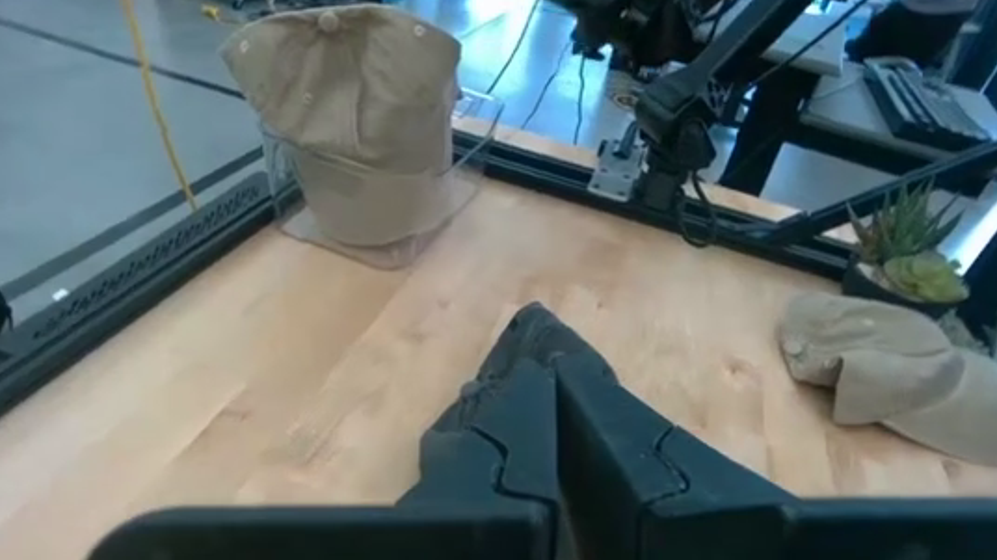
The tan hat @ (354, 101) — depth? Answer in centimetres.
50.6 centimetres
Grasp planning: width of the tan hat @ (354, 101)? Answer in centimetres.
17.1 centimetres
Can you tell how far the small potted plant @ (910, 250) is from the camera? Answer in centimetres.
60.5 centimetres
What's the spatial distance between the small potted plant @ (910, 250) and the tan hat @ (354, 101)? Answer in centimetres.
56.3 centimetres
